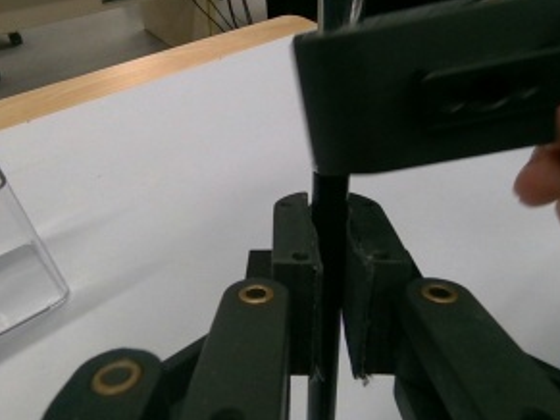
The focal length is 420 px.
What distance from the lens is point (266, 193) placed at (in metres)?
0.303

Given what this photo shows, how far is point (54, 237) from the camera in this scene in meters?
0.268

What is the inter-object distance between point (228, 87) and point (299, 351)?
0.368m

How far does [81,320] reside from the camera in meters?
0.227

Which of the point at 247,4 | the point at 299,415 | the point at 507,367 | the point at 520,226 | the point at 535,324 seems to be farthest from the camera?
the point at 247,4

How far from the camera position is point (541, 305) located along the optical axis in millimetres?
239

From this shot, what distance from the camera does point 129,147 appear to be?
33.6 cm

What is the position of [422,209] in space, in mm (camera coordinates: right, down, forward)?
(101, -1, 294)

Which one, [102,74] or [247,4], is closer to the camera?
[102,74]

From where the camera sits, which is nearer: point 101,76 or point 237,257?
point 237,257

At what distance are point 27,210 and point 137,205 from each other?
0.242 feet

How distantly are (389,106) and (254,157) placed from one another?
0.273 m

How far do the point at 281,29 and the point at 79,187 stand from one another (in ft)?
1.229

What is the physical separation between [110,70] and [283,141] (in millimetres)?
252

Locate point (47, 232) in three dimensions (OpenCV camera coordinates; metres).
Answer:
(-0.152, 0.014, 0.271)

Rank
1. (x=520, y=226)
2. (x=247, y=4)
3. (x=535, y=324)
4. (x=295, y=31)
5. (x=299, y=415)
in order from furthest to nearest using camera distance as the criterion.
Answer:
(x=247, y=4), (x=295, y=31), (x=520, y=226), (x=535, y=324), (x=299, y=415)

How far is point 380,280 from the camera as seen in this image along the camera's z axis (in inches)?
2.69

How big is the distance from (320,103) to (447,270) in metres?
0.219

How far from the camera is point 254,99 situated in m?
0.395

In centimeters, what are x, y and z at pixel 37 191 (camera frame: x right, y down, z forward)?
(-17.4, -1.3, 29.7)

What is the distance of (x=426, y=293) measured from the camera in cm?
6.5

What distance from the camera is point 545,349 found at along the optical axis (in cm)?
22.0

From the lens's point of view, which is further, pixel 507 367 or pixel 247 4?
pixel 247 4
